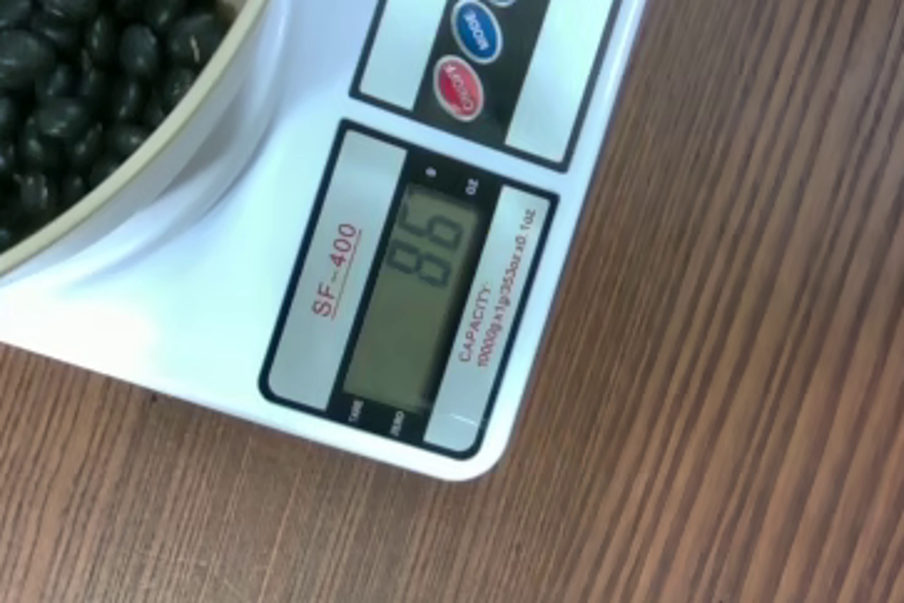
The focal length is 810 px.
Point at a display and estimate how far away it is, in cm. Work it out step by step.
Pixel: (422, 277)
Edges: (385, 402), (448, 197)
Apparent size = sqrt((448 - 385)^2 + (402 - 197)^2) = 214 px
Real size: about 5.1 cm
Distance from the camera = focal length * real size / apparent size = 810 * 5.1 / 214 = 19.3 cm
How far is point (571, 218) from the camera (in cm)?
19.5
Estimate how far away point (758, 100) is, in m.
0.209
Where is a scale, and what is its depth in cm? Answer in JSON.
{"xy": [317, 297], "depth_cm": 18.9}
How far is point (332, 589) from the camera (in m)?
0.212
